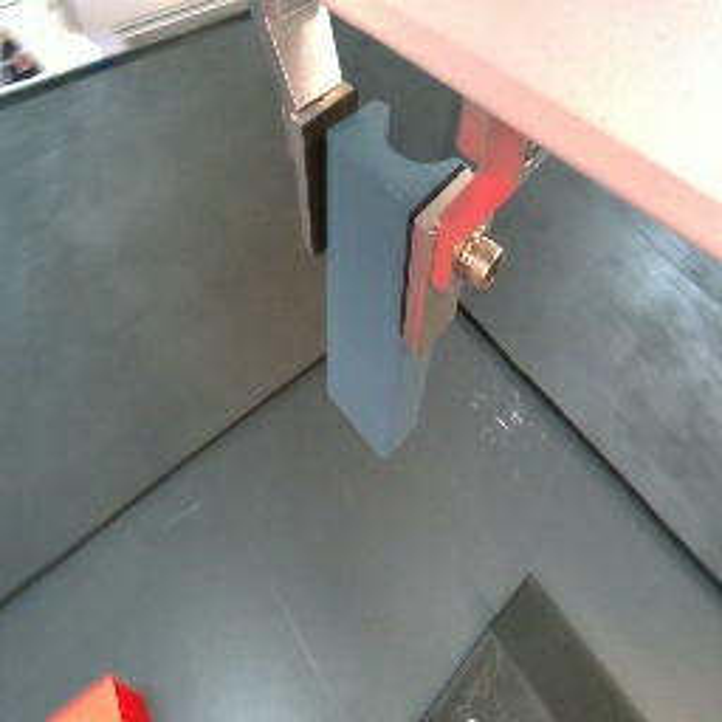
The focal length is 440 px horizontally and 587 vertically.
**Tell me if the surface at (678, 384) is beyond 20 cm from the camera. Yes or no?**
Yes

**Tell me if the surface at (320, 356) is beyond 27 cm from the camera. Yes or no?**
Yes

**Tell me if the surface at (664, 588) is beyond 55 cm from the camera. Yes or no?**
No

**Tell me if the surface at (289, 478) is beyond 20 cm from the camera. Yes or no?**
Yes

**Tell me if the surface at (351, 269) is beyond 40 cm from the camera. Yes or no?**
No

